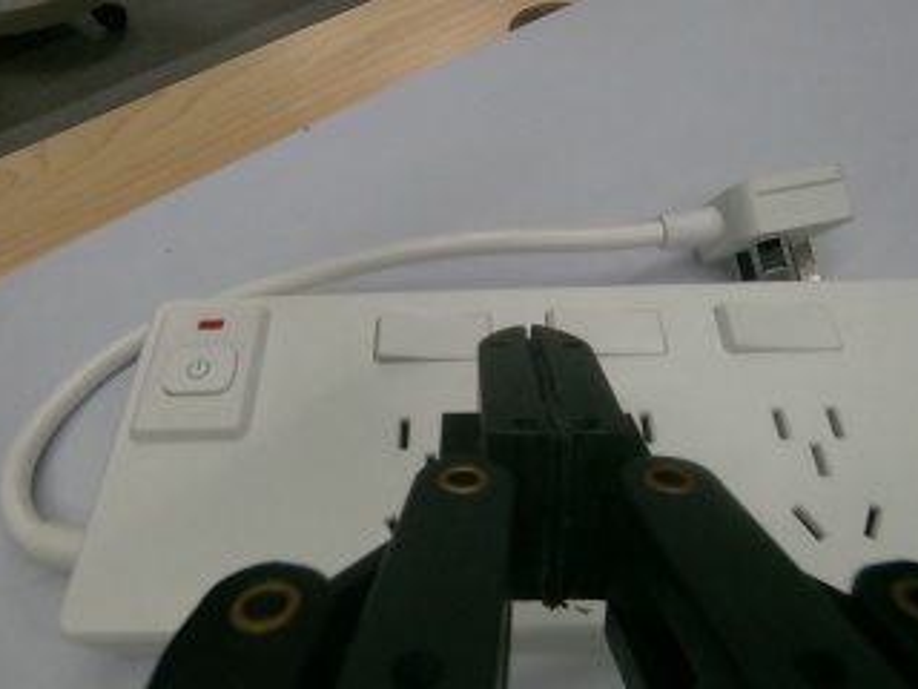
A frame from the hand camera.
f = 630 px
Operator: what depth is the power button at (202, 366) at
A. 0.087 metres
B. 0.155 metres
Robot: B
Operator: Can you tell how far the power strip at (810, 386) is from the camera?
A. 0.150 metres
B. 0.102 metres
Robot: A
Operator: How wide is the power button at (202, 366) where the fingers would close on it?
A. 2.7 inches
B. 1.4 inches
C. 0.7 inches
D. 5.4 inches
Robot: C
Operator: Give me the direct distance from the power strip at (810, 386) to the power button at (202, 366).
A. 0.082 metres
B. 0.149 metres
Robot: B
